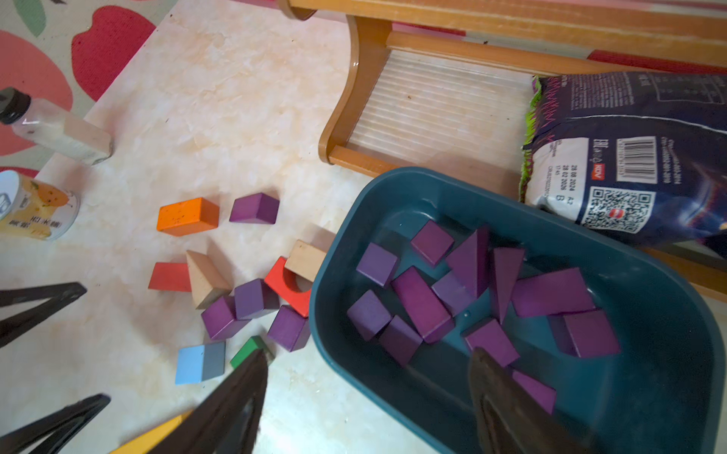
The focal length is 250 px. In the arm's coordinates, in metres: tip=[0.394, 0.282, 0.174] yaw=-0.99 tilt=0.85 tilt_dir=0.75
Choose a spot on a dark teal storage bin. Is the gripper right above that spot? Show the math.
Dark teal storage bin: pixel (326, 314)
Going straight down, the gripper lands at: (396, 341)
Error right in the picture: about -0.056 m
Error up in the picture: about 0.019 m
Picture right, in the arm's axes = (cos(yaw), sin(yaw)) = (cos(-0.99), sin(-0.99)) = (0.549, -0.836)
Picture up, in the arm's axes = (-sin(yaw), cos(yaw)) = (0.836, 0.549)
Move = error right * picture right + error up * picture up = -0.056 * (0.549, -0.836) + 0.019 * (0.836, 0.549) = (-0.015, 0.057) m
Target = tip + move = (0.394, 0.282) + (-0.015, 0.057) = (0.379, 0.339) m
Length of the move = sqrt((-0.015)^2 + 0.057^2) = 0.059 m
Lined up (within 0.02 m)? 0.059 >= 0.02, so no
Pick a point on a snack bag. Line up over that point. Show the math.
Snack bag: pixel (629, 157)
Going straight down, the gripper lands at: (396, 341)
Error right in the picture: about 0.171 m
Error up in the picture: about 0.114 m
Picture right, in the arm's axes = (cos(yaw), sin(yaw)) = (cos(-0.99), sin(-0.99)) = (0.549, -0.836)
Picture up, in the arm's axes = (-sin(yaw), cos(yaw)) = (0.836, 0.549)
Move = error right * picture right + error up * picture up = 0.171 * (0.549, -0.836) + 0.114 * (0.836, 0.549) = (0.189, -0.080) m
Target = tip + move = (0.394, 0.282) + (0.189, -0.080) = (0.583, 0.202) m
Length of the move = sqrt(0.189^2 + (-0.080)^2) = 0.205 m
Already lined up (within 0.02 m)? 0.205 >= 0.02, so no
